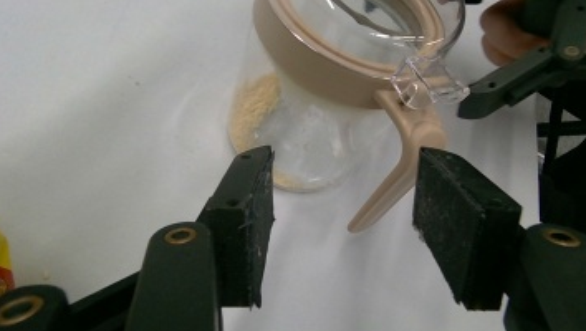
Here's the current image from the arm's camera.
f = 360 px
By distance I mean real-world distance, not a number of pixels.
As the crow flies, point (98, 199) to point (293, 10) is 11.9 cm.
As the crow flies, point (485, 70) to point (0, 136) is 34.7 cm.
As the crow flies, point (214, 136) to point (78, 52) is 8.8 cm.
In this photo, of point (78, 52) and point (386, 90), the one closer to the camera is point (386, 90).
Point (0, 136) sits 16.8 cm from the camera.
From the viewpoint of this photo, point (293, 10) is 13.3 cm away.
